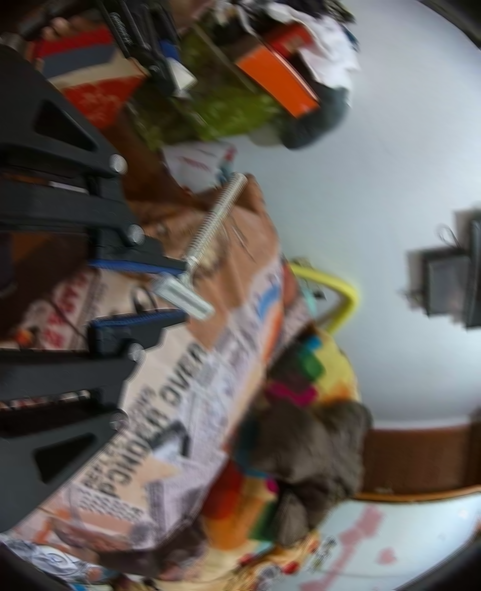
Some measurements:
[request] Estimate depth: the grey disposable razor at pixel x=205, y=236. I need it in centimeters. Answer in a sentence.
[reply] The distance from the camera to the grey disposable razor at pixel x=205, y=236 is 14.3 centimeters.
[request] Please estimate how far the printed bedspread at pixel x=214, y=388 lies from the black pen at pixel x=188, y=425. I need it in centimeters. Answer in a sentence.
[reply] The distance of the printed bedspread at pixel x=214, y=388 from the black pen at pixel x=188, y=425 is about 9.2 centimeters.
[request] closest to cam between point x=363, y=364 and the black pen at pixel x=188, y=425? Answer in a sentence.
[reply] Between point x=363, y=364 and the black pen at pixel x=188, y=425, the one closer to the camera is the black pen at pixel x=188, y=425.
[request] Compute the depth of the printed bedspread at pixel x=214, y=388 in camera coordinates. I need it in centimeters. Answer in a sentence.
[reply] The picture puts the printed bedspread at pixel x=214, y=388 at a depth of 41.1 centimeters.
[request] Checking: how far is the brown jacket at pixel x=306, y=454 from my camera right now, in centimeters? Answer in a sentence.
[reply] The distance from the camera to the brown jacket at pixel x=306, y=454 is 36.2 centimeters.
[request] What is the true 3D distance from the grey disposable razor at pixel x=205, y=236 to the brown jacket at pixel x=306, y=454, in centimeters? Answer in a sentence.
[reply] The real-world distance between the grey disposable razor at pixel x=205, y=236 and the brown jacket at pixel x=306, y=454 is approximately 46.7 centimeters.
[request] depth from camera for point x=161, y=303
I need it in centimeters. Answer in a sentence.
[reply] Relative to the camera, point x=161, y=303 sits at a depth of 35.2 centimeters.
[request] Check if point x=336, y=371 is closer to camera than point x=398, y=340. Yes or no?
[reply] yes
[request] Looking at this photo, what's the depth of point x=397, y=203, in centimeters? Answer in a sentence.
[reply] Seen from the camera, point x=397, y=203 lies at a depth of 83.5 centimeters.
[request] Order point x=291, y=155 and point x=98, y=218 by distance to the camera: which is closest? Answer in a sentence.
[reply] In the comparison between point x=291, y=155 and point x=98, y=218, the closer to the camera is point x=98, y=218.
